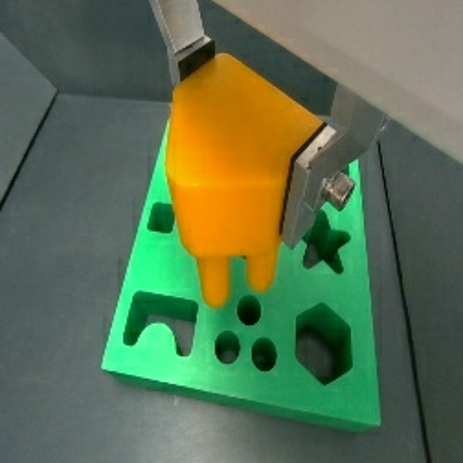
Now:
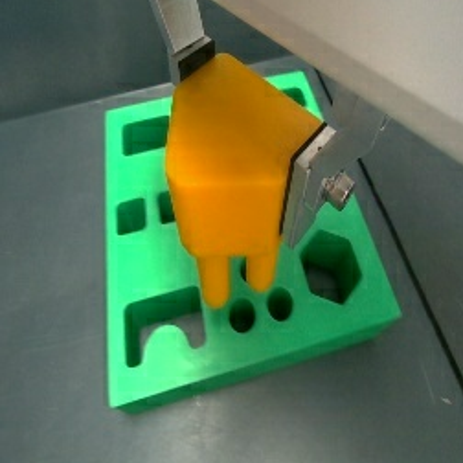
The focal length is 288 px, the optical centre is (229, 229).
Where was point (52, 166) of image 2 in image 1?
[119, 146]
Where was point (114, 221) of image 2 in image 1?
[148, 216]
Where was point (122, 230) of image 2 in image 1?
[152, 227]
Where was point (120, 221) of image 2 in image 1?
[153, 219]
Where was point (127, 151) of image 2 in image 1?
hidden
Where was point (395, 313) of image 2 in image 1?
[376, 419]
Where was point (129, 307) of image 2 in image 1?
[138, 294]
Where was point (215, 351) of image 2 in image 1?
[196, 367]
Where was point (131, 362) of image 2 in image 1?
[127, 341]
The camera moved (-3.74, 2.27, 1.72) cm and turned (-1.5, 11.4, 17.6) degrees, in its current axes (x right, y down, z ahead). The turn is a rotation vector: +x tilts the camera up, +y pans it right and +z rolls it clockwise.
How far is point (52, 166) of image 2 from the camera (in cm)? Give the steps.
Match in image 1: (119, 146)
Lens distortion: small, but non-square pixels can throw off triangulation
Depth by eye ≈ 34.6 cm
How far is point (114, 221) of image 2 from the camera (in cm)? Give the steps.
Match in image 1: (148, 216)
Lens distortion: small
Corrected for the turn = (148, 216) rotated by (1.5, -11.4, -17.6) degrees = (81, 244)
Shift in x = 81 - 114 = -33 px
Pixels from centre = 81 - 229 = -148 px
Depth = (focal length · move right - pixels from centre · move ahead) / shift = (288 · (-3.74) - (-148) · 1.72) / (-33) = (-1077.12 - (-254.56)) / (-33) = -822.56 / (-33) = 24.9 cm
